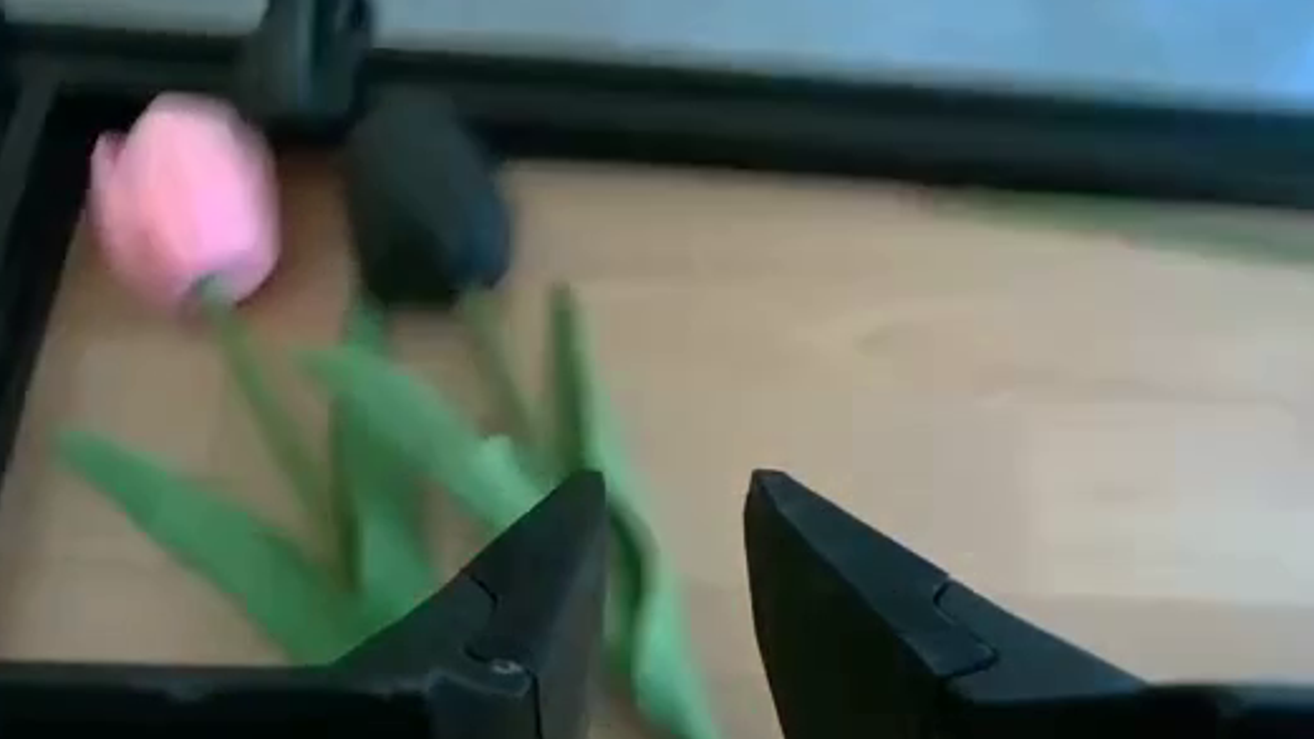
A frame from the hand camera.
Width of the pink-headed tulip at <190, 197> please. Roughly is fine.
From the image, the width of the pink-headed tulip at <190, 197> is estimated at 4 cm.
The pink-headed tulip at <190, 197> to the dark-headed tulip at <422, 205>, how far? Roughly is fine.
The distance from the pink-headed tulip at <190, 197> to the dark-headed tulip at <422, 205> is 5 cm.
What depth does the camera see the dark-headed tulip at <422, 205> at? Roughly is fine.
The camera depth at the dark-headed tulip at <422, 205> is 19 cm.
